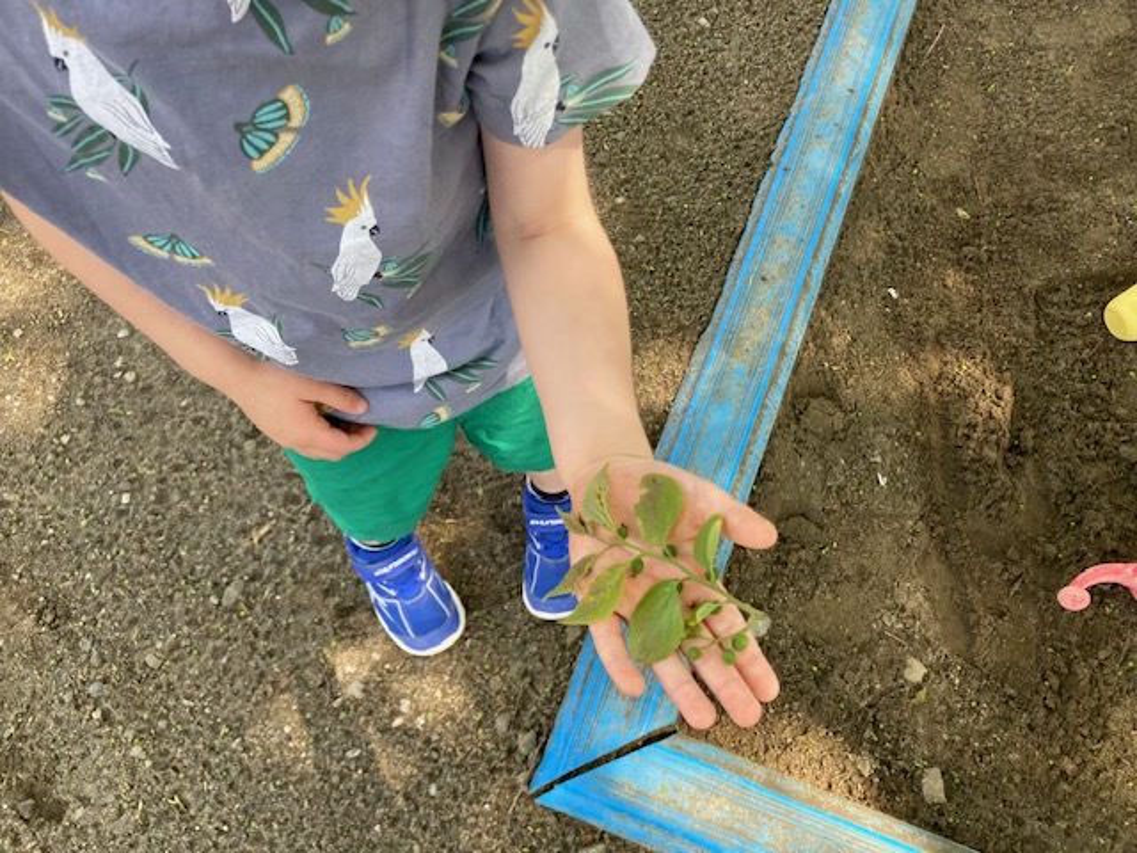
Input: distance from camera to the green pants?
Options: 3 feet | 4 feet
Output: 4 feet
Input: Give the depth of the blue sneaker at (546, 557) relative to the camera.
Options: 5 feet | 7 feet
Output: 5 feet
